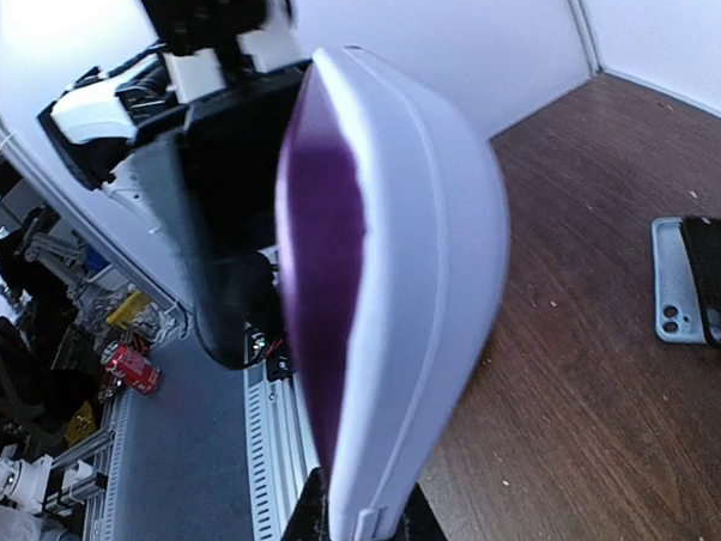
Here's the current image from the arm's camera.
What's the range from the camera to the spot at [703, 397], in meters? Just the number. 0.249
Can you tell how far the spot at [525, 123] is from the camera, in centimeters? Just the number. 64.9
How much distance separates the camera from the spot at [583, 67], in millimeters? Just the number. 688
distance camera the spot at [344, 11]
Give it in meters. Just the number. 0.554
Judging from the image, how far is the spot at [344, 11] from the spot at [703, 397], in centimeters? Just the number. 68.2
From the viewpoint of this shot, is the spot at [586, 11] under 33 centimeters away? No.
